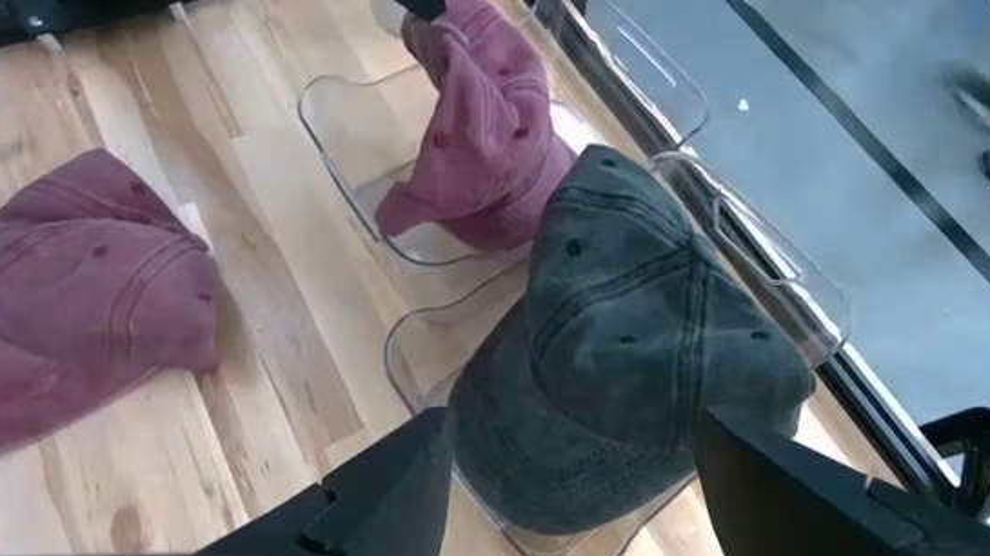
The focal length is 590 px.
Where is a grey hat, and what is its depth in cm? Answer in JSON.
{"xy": [636, 342], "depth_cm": 30.2}
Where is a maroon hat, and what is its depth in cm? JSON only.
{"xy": [79, 289], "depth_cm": 34.8}
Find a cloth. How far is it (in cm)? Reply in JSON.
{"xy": [495, 160], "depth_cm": 33.0}
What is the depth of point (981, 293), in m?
1.56
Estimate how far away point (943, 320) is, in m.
1.51
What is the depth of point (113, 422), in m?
0.38
